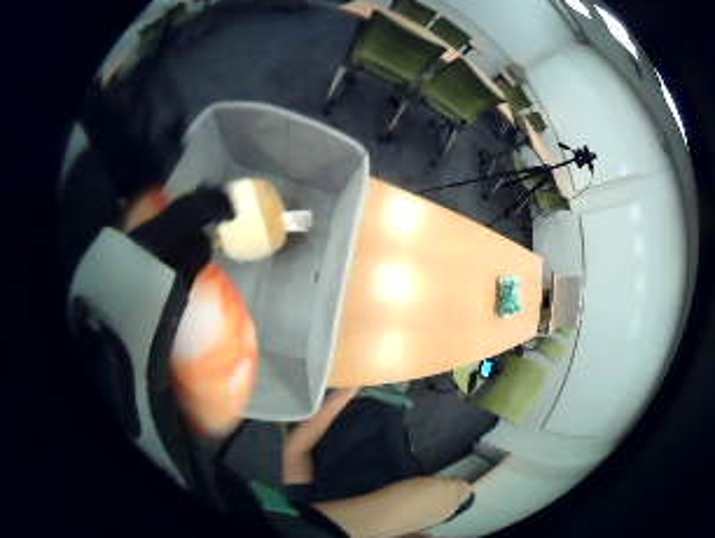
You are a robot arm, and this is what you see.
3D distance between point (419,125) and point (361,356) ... 2.0 metres
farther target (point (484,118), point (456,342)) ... point (484,118)
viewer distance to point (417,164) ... 1.3 metres
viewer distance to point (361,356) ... 0.4 metres
